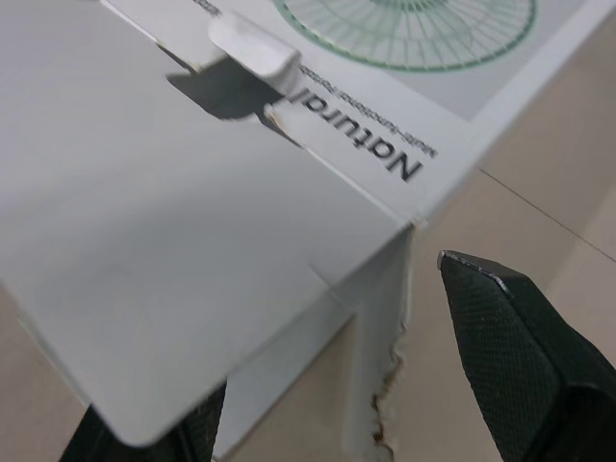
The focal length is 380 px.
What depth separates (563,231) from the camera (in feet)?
0.698

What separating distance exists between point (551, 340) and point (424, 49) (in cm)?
11.1

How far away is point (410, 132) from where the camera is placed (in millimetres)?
115

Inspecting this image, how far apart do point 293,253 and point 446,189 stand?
0.168 feet

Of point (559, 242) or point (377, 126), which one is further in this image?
point (559, 242)

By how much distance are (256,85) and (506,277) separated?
94 mm

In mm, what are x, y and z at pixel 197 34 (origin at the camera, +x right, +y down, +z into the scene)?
(-38, -68, 130)

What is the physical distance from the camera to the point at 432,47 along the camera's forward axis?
0.136m

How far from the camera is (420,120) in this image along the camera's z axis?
4.66 inches

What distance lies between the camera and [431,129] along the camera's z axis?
0.384ft

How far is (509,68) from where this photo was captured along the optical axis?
0.135m

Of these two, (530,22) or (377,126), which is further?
(530,22)

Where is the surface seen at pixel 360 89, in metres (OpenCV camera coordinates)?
(0.017, -0.046, 0.123)

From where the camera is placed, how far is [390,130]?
0.376 feet

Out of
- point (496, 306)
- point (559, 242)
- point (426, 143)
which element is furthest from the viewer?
point (559, 242)

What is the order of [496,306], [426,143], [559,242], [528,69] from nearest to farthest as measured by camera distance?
[496,306] < [426,143] < [528,69] < [559,242]

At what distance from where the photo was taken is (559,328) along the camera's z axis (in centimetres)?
6.4

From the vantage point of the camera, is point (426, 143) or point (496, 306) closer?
point (496, 306)

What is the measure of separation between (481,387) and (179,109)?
11.1cm

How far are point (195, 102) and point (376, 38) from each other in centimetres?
6.9

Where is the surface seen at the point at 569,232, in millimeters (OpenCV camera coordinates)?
(148, 1, 213)

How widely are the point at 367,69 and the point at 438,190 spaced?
0.051 meters

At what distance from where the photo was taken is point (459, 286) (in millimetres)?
89
